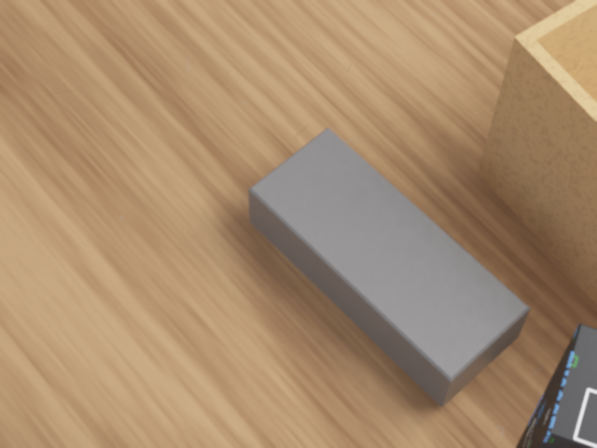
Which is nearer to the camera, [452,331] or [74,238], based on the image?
[452,331]

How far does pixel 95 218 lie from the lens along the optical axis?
2.166 ft

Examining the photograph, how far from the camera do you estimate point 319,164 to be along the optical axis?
2.085 feet

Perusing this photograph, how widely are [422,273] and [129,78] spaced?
0.21m

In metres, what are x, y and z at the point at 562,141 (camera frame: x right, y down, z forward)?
(0.125, -0.039, 0.585)

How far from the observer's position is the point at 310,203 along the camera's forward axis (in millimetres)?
624

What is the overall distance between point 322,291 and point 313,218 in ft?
0.14

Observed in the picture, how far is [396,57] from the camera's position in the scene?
71.5 cm

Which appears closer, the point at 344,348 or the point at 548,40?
the point at 548,40

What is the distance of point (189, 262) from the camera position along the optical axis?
0.65 metres

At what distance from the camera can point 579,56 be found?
62.0cm

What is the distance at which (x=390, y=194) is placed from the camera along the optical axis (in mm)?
627

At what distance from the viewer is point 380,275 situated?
605 millimetres

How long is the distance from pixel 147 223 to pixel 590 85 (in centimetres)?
24.8

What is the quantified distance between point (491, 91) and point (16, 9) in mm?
282

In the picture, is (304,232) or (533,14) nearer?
(304,232)

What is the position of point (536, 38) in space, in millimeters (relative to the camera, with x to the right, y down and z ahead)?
(111, -86, 573)
